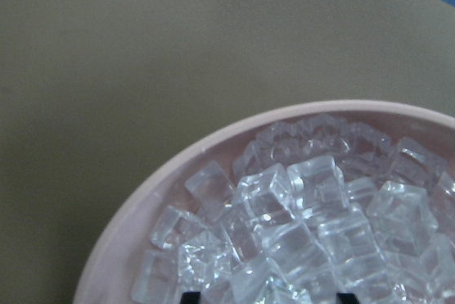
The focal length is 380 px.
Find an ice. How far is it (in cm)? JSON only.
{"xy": [210, 185], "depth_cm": 19.0}
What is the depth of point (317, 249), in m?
0.174
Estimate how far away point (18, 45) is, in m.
0.217
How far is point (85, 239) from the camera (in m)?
0.235
